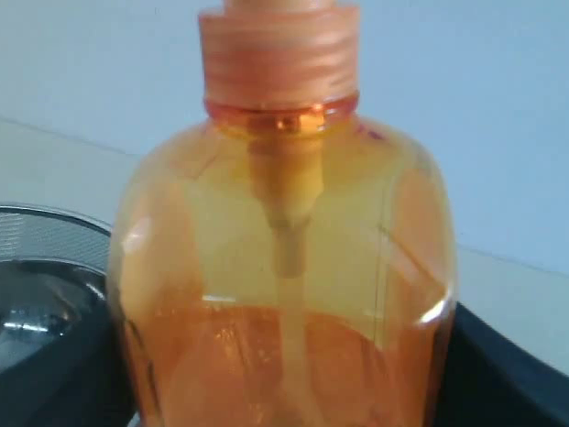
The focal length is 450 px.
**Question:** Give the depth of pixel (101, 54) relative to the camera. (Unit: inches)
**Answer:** 19.9in.

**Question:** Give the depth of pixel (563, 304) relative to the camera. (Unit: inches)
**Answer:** 17.2in.

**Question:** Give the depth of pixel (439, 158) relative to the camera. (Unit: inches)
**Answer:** 18.0in.

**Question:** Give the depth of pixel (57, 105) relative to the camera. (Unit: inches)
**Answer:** 21.8in.

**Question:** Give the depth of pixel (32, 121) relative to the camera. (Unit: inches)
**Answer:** 22.7in.

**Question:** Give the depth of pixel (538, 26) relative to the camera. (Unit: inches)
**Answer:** 14.8in.

